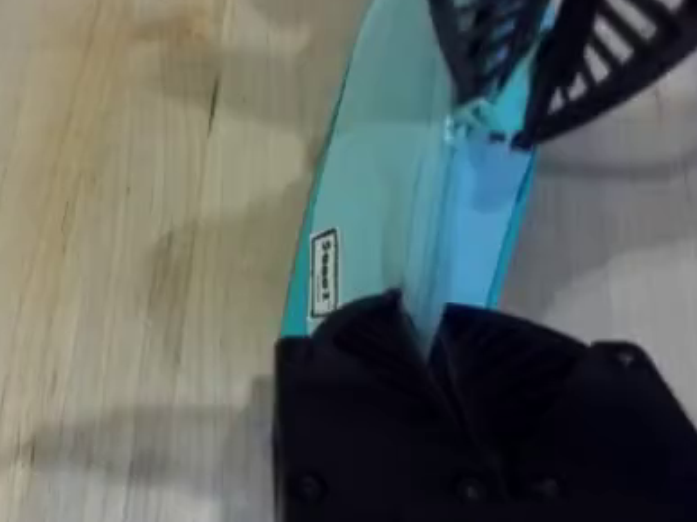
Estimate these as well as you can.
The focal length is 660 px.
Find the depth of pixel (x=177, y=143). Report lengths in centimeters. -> 30.4 cm
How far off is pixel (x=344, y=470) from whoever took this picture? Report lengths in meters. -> 0.114 m
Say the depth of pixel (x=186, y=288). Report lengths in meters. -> 0.280 m
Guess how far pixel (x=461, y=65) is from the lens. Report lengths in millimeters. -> 192 mm
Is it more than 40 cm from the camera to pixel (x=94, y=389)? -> no
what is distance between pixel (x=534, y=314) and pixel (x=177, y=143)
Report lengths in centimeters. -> 17.8 cm
